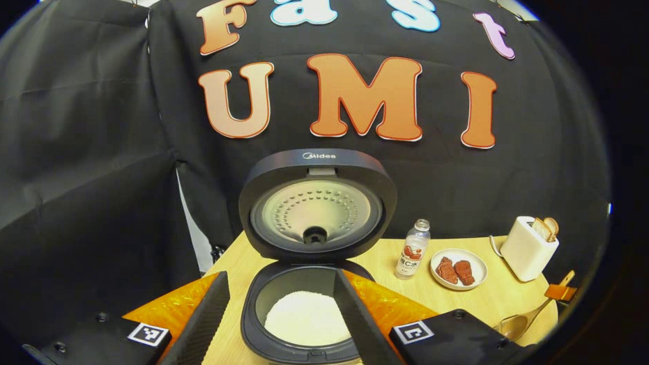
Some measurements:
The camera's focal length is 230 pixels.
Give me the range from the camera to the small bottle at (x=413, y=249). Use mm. 501 mm
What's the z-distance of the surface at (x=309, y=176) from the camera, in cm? 25.5 cm
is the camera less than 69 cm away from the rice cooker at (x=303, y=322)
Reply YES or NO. YES
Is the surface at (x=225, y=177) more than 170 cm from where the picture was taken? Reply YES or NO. NO
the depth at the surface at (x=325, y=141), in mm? 718 mm
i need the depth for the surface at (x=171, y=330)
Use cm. 5.6 cm
